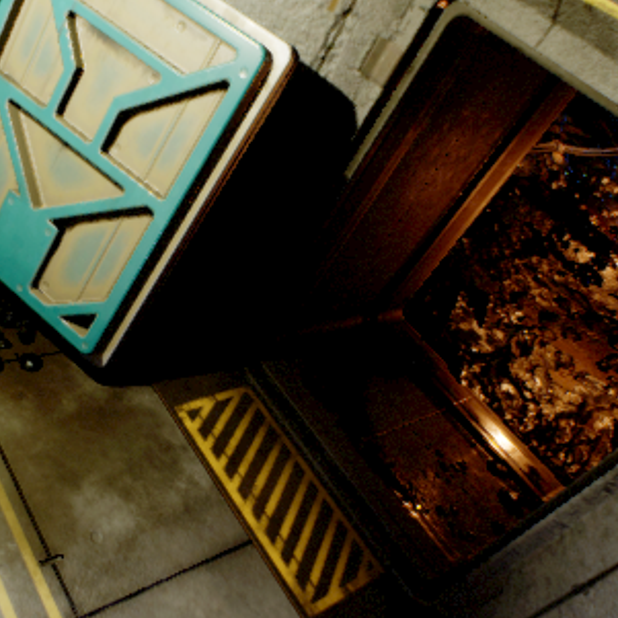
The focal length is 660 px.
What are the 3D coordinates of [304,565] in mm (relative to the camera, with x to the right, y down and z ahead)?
(-50, 1386, 3524)

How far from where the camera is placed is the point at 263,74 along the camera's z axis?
3126 millimetres

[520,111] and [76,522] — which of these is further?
[520,111]

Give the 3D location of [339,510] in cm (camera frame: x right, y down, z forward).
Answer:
(15, 120, 392)

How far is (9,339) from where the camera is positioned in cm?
363

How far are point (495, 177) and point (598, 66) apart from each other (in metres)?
2.16

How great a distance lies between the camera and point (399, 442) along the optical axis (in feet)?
15.2

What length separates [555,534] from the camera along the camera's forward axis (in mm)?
3163

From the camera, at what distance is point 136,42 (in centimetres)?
318

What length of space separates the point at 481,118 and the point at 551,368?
284cm

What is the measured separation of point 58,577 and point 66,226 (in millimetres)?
1861

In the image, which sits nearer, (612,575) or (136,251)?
(612,575)

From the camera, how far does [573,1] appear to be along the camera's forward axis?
111 inches

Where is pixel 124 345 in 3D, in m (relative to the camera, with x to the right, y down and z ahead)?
(-1.10, 0.22, 3.69)

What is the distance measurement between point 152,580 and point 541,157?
1027cm

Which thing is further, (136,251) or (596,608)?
(136,251)

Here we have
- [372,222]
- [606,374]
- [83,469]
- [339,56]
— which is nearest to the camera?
[83,469]

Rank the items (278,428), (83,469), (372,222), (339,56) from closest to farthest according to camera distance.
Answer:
(83,469), (339,56), (278,428), (372,222)

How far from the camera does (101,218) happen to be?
3462 millimetres

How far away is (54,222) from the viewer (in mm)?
3495

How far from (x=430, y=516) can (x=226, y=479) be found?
4.46 ft

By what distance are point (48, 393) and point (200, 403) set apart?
3.09 feet

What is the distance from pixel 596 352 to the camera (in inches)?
280
